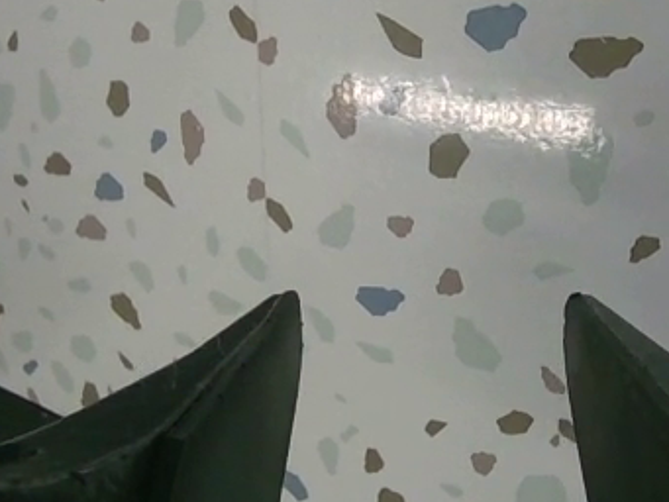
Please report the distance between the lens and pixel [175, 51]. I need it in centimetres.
About 28.4 centimetres.

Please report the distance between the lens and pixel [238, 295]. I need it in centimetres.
About 31.0 centimetres.

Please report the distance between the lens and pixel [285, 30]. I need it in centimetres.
About 25.1 centimetres.

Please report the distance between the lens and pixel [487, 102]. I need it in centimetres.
About 21.6 centimetres.

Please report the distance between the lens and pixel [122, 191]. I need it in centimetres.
About 33.0 centimetres.

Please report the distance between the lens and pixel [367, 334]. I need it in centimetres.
About 27.5 centimetres.

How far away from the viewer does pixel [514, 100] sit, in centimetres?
About 21.1 centimetres from the camera.

